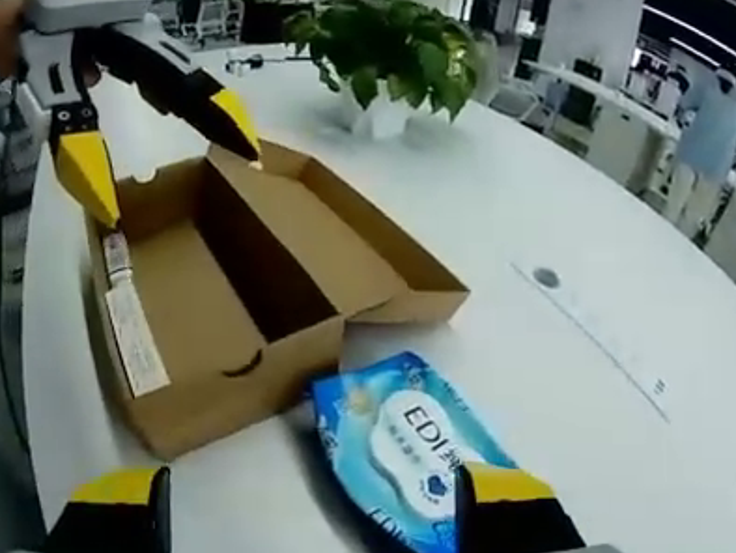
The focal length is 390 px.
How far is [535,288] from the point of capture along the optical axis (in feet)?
1.53

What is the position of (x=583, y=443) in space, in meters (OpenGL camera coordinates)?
(0.210, -0.152, -0.309)

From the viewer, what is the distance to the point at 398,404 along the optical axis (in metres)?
0.28

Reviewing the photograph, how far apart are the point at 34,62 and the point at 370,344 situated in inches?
13.47

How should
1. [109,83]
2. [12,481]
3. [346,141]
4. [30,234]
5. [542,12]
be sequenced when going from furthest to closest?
[542,12]
[109,83]
[346,141]
[30,234]
[12,481]

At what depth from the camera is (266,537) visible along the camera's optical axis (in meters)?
0.22

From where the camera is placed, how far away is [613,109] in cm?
237.1

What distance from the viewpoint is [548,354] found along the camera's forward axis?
0.39m

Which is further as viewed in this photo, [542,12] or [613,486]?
[542,12]

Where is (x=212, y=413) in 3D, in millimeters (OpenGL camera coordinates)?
(-103, -92, -238)

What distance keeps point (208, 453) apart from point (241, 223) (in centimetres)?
21.8

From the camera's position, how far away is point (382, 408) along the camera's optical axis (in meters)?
0.27

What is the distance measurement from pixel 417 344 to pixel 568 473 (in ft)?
0.63

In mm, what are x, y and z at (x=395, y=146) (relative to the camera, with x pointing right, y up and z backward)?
(56, 249, -729)

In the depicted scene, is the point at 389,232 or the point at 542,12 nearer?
the point at 389,232

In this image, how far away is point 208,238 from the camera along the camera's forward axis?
0.44m

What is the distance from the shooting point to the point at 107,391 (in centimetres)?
27.5

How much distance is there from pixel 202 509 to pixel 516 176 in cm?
73.4

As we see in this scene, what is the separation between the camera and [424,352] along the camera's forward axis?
0.37m

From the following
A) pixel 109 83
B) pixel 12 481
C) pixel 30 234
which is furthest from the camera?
pixel 109 83

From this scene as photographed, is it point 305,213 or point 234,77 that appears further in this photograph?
point 234,77

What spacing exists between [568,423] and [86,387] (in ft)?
1.47

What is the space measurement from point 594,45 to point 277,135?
541.7 cm
